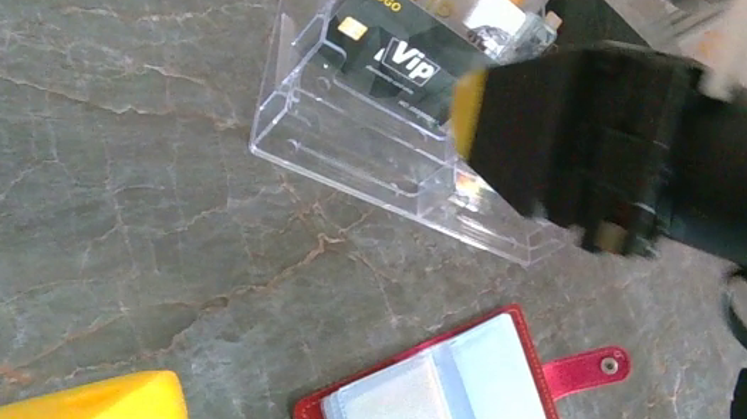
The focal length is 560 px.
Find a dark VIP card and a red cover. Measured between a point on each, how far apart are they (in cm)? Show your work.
Dark VIP card: at (402, 57), depth ≈ 26.9 cm
Red cover: at (307, 409), depth ≈ 22.0 cm
Difference in the image plane ≈ 15.4 cm
Depth difference = 26.9 - 22.0 = 4.9 cm
Distance = sqrt(difference in the image plane^2 + depth difference^2) = sqrt(15.4^2 + 4.9^2) = 16.2 cm
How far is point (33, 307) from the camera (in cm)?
17.4
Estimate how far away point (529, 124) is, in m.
0.188
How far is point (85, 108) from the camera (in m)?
0.206
